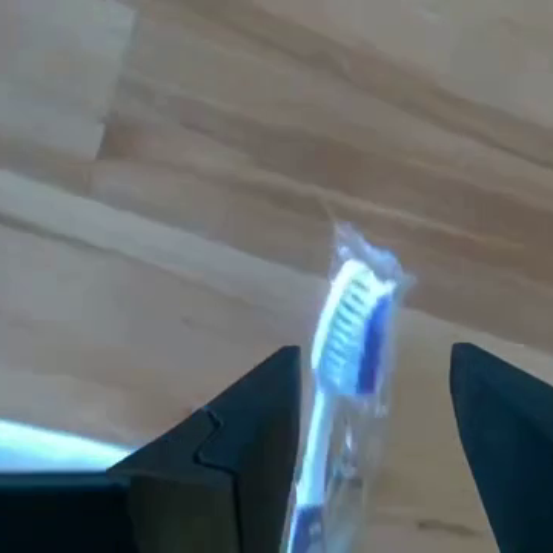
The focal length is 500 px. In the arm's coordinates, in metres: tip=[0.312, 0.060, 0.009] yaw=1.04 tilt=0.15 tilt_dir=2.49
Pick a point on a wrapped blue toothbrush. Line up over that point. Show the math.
Wrapped blue toothbrush: pixel (351, 329)
Going straight down, the gripper lands at: (378, 335)
Offset right in the image: about -0.007 m
Offset up in the image: about 0.002 m
Image right, in the arm's axes = (cos(yaw), sin(yaw)) = (cos(1.04), sin(1.04)) = (0.506, 0.862)
Image up, in the arm's axes = (-sin(yaw), cos(yaw)) = (-0.862, 0.506)
Move = offset right * image right + offset up * image up = -0.007 * (0.506, 0.862) + 0.002 * (-0.862, 0.506) = (-0.005, -0.005) m
Goal = tip + move = (0.312, 0.060) + (-0.005, -0.005) = (0.307, 0.055) m
Length of the move = sqrt((-0.005)^2 + (-0.005)^2) = 0.007 m
Already lined up (within 0.02 m)? 0.007 < 0.02, so yes
